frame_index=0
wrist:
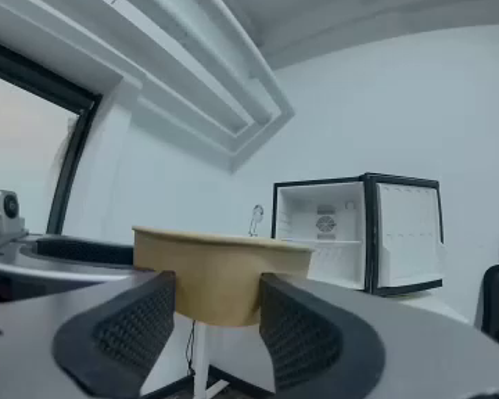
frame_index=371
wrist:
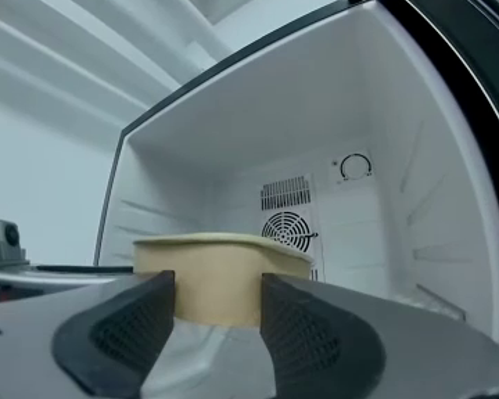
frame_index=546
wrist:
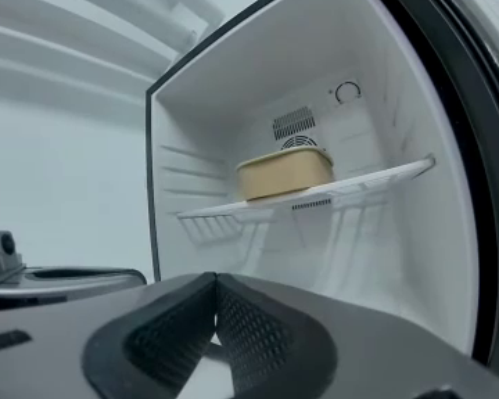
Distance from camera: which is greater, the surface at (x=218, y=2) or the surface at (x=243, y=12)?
the surface at (x=218, y=2)

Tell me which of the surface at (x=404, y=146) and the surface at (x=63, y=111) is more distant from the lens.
the surface at (x=63, y=111)

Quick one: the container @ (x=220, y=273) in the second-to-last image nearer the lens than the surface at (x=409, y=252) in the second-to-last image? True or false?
true

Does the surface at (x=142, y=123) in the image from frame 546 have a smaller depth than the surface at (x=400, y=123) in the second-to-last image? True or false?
false

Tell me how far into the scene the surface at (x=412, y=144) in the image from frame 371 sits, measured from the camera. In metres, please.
0.16 metres

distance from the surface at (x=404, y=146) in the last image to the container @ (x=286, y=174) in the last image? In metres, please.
0.19 metres

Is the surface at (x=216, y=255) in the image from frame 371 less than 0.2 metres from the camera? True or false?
true

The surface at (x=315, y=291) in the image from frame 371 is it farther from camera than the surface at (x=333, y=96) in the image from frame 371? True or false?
false

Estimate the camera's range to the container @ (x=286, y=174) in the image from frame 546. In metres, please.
0.24 metres

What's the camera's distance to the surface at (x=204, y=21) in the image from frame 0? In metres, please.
1.28 metres

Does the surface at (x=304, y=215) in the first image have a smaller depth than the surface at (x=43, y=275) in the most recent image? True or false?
false

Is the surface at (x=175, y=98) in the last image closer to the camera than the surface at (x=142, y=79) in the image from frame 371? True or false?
true

